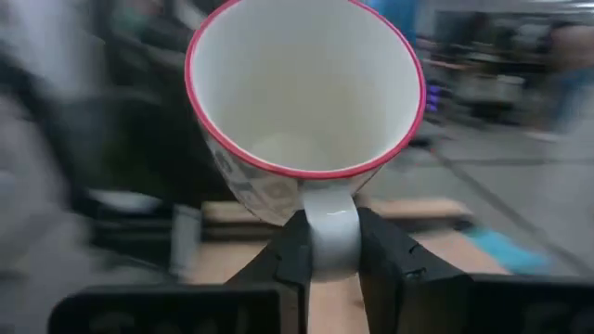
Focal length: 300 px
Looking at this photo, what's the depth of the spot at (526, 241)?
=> Around 7 feet
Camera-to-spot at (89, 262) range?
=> Around 6 feet
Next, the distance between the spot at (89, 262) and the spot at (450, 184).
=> Around 10 feet
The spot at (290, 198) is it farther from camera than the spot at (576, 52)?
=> No
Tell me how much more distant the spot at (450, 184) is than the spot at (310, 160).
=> Around 9 feet
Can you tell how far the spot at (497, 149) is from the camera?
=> Around 13 feet
